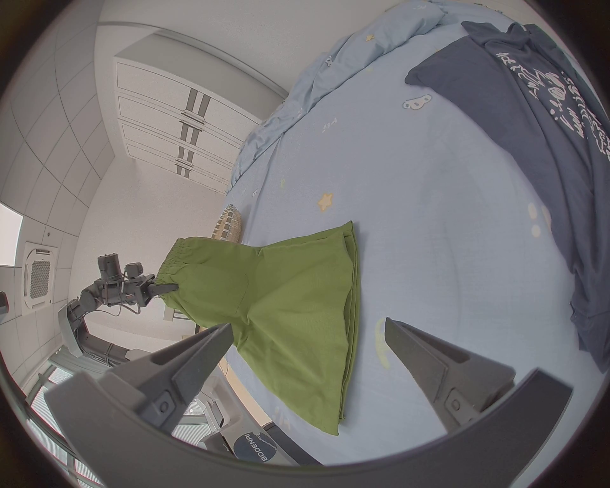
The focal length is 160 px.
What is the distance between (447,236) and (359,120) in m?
0.289

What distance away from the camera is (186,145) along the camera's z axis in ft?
4.522

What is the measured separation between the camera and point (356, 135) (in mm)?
275

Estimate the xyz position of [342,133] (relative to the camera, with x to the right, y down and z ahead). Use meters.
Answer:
(0.081, -0.241, 0.314)

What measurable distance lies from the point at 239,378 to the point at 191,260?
12.74 inches

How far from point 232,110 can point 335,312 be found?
1.538 m

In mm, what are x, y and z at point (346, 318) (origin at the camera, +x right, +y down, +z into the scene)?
(49, 86, 180)

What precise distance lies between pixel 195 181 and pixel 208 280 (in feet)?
7.913

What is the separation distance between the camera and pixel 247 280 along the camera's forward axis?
1.259ft

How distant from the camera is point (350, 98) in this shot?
33.4 cm

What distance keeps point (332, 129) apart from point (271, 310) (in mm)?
421

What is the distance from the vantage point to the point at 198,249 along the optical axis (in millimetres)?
375

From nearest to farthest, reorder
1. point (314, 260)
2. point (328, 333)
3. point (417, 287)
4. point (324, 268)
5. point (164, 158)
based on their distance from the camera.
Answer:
point (417, 287) → point (328, 333) → point (324, 268) → point (314, 260) → point (164, 158)

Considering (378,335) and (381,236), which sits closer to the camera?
(378,335)

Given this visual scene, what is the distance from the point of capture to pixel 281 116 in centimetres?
60.4

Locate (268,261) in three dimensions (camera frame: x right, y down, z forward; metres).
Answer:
(-0.079, 0.037, 0.355)

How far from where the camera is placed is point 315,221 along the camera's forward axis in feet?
0.965

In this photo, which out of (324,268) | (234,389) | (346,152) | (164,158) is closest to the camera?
(324,268)

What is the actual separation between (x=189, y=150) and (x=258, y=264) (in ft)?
6.273

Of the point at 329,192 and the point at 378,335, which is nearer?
the point at 378,335

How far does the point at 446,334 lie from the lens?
10.7cm

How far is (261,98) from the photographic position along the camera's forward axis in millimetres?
1119
